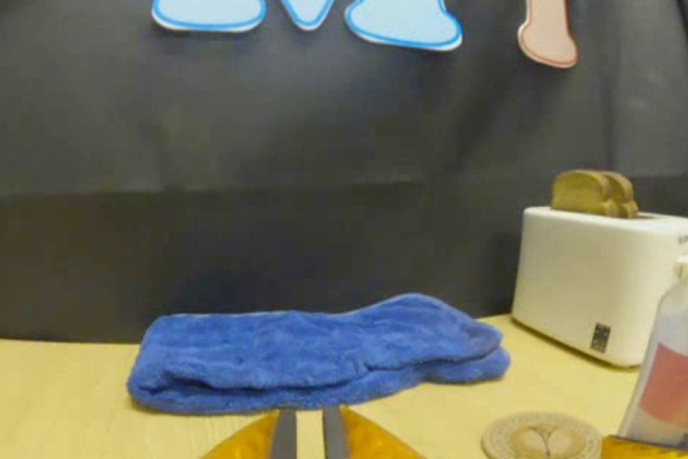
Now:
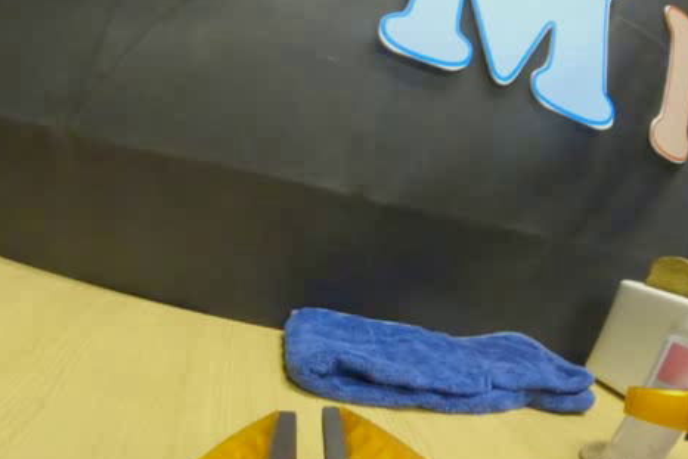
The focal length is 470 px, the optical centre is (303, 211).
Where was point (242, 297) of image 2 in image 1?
[101, 318]
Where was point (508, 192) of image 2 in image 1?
[351, 145]
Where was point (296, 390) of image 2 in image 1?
[137, 409]
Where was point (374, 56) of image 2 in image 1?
[159, 41]
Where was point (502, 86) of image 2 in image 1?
[311, 31]
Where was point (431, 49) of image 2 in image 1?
[216, 15]
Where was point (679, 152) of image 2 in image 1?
[563, 55]
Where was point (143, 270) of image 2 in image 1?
[2, 312]
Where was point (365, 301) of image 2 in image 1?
[225, 297]
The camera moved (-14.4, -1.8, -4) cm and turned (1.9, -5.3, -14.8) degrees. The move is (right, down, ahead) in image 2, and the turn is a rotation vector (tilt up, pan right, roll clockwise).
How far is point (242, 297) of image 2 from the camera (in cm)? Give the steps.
Match in image 1: (101, 318)
Lens distortion: too large to triangulate
Depth ≈ 54.3 cm
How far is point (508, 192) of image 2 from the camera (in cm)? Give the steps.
Match in image 1: (351, 145)
Lens distortion: too large to triangulate
Depth ≈ 57.3 cm
